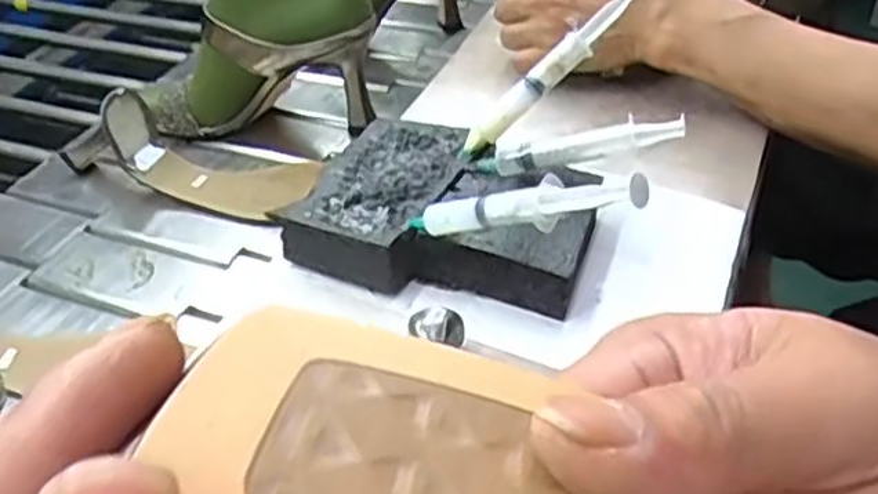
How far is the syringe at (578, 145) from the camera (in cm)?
50.0
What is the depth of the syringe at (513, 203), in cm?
42.9
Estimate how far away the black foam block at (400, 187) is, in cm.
51.1
